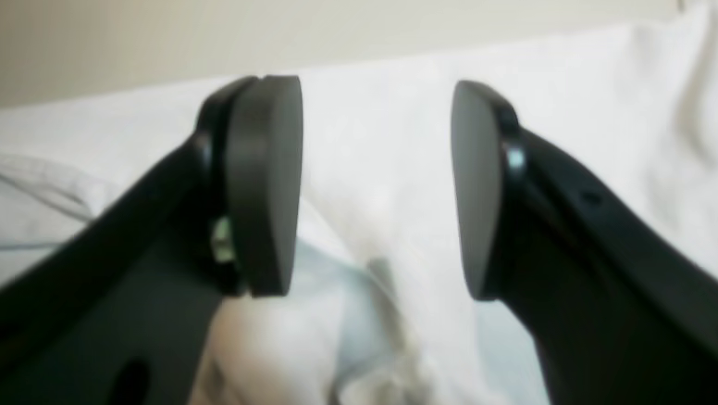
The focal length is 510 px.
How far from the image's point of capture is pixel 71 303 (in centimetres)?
6.2

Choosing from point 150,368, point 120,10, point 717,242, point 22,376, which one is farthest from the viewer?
point 120,10

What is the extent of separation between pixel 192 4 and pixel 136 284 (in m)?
0.28

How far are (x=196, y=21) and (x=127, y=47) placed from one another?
51mm

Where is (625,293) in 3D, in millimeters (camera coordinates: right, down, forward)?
(33, 11, 64)

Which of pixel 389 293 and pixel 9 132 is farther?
pixel 9 132

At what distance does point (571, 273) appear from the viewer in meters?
0.08

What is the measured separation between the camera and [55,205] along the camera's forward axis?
1.013 feet

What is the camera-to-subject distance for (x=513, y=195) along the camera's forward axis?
8.7 centimetres

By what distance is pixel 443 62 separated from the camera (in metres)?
0.25

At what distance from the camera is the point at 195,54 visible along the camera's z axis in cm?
29.6

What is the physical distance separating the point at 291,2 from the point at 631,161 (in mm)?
195

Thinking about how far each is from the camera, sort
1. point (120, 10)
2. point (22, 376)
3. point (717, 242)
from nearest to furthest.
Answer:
1. point (22, 376)
2. point (717, 242)
3. point (120, 10)

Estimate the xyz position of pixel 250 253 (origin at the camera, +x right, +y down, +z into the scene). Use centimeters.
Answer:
(-2.0, 0.9, 9.6)

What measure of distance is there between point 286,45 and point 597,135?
16.7 centimetres

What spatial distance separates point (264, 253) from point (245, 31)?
0.737 feet

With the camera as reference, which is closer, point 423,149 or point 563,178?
point 563,178

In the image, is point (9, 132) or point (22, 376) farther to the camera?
point (9, 132)

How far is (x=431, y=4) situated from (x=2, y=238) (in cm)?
29.0

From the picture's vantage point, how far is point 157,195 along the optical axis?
8.2 centimetres

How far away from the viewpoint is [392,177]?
0.24m

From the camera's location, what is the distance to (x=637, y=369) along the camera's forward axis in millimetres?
63

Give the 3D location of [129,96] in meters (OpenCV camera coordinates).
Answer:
(-0.139, -0.065, 0.306)
